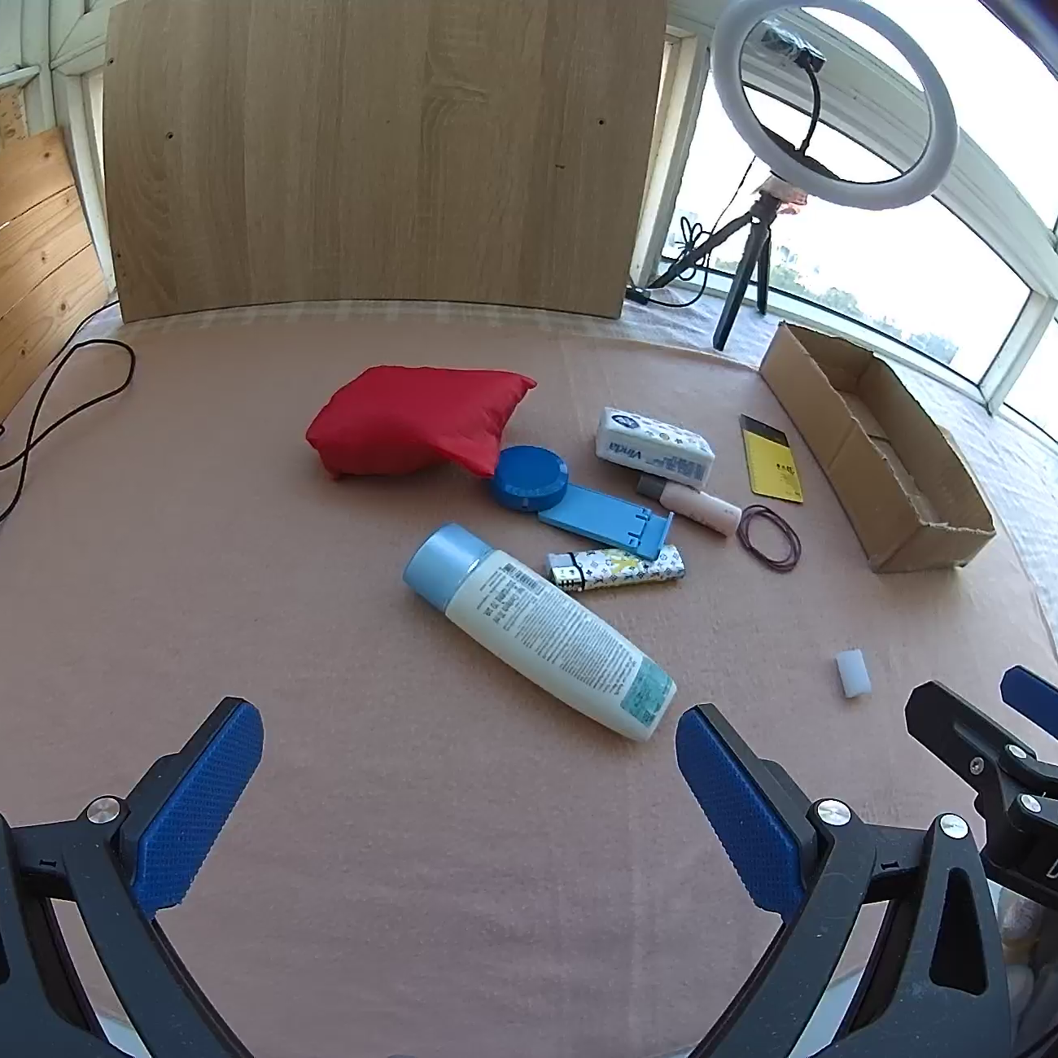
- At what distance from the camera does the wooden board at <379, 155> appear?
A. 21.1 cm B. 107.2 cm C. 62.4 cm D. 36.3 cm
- D. 36.3 cm
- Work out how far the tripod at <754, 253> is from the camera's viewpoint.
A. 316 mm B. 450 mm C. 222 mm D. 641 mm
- B. 450 mm
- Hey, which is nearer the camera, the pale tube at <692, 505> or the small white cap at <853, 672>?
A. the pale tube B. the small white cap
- B. the small white cap
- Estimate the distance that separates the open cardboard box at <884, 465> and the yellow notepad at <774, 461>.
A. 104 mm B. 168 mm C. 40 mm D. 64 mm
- A. 104 mm
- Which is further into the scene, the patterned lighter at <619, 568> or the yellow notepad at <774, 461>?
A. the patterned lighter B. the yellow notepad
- B. the yellow notepad
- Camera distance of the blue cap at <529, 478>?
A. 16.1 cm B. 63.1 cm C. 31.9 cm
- C. 31.9 cm
